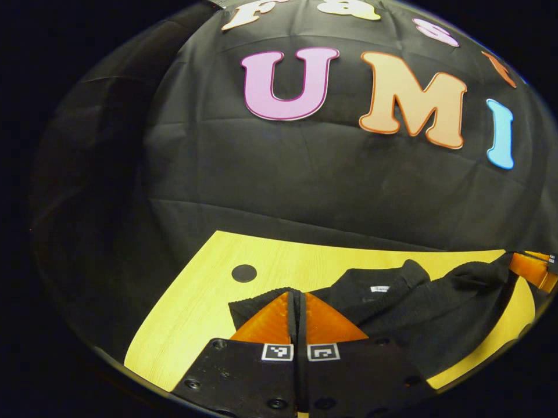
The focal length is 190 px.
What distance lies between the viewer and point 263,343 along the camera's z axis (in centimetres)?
6.4

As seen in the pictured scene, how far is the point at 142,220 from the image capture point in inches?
22.76

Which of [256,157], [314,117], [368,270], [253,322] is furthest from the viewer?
[256,157]

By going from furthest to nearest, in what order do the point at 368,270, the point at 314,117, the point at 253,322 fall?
the point at 314,117, the point at 368,270, the point at 253,322

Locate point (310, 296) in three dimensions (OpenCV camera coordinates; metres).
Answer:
(0.021, 0.074, 0.120)

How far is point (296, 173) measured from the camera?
1.715 ft

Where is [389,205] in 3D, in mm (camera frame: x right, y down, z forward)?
(316, -11, 463)

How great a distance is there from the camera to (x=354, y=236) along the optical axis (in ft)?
1.757

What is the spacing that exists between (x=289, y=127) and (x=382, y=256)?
18.15 inches

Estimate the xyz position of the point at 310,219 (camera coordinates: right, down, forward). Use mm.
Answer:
(98, 38, 562)

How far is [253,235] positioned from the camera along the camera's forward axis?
639mm

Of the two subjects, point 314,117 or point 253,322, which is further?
point 314,117

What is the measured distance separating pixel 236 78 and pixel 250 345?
2.308 feet

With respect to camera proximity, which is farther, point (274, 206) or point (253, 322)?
point (274, 206)

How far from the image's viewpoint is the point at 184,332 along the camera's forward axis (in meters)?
0.197

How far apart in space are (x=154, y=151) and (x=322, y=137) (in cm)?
60.9

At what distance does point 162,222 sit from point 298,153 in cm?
62.0

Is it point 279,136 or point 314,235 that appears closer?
point 279,136

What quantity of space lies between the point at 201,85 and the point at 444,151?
830mm

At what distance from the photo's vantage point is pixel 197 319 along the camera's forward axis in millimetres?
227

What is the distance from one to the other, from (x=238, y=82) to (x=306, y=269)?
0.654 m

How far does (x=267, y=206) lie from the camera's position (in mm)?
588

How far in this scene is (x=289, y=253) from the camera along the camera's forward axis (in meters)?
0.394
